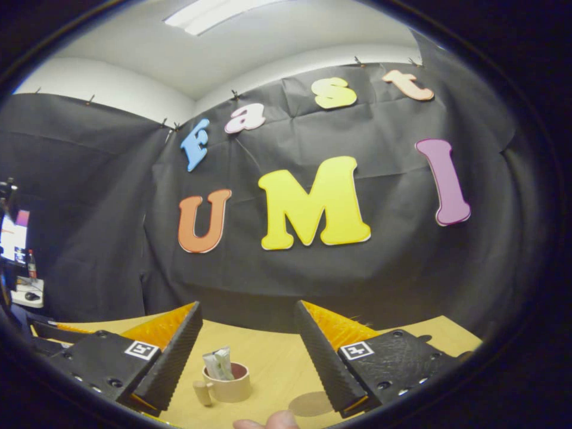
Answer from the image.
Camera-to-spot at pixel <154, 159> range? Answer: 42.0 inches
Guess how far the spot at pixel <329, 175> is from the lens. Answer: 23.7 inches
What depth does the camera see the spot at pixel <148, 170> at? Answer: 40.0 inches
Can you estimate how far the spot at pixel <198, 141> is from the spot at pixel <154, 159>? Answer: 16.4 inches
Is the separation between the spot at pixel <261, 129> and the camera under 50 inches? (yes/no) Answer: yes
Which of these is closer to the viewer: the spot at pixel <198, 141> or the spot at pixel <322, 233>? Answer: the spot at pixel <322, 233>
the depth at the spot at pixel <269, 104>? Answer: 32.5 inches
